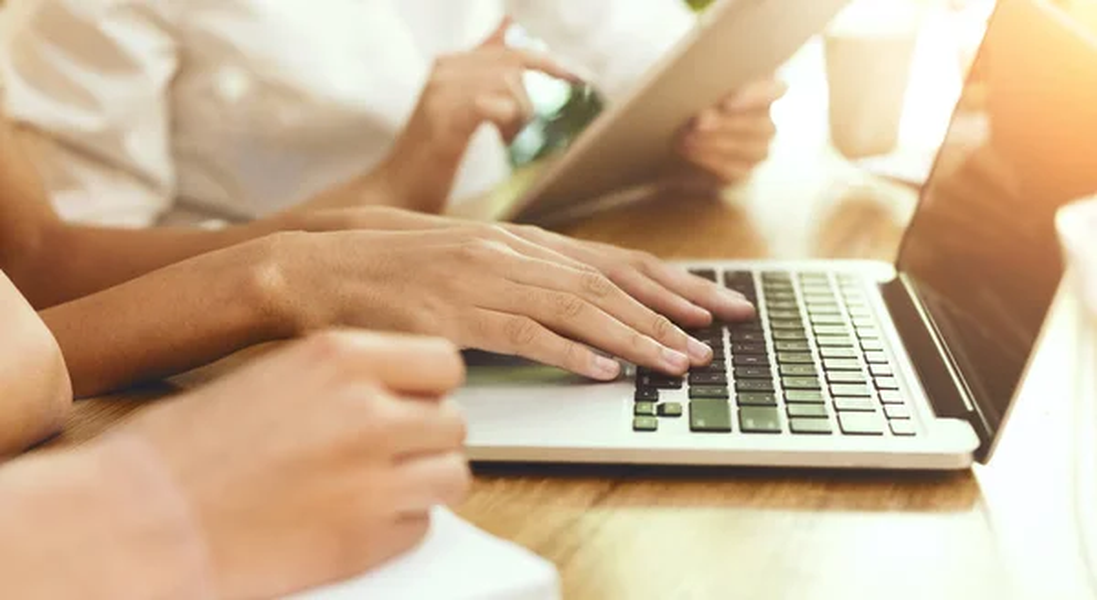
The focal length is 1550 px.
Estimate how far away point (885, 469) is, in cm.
54.8
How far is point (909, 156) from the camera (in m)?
0.90
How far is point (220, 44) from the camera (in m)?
0.87
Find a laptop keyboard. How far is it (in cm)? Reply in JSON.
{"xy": [787, 364], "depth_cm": 60.4}
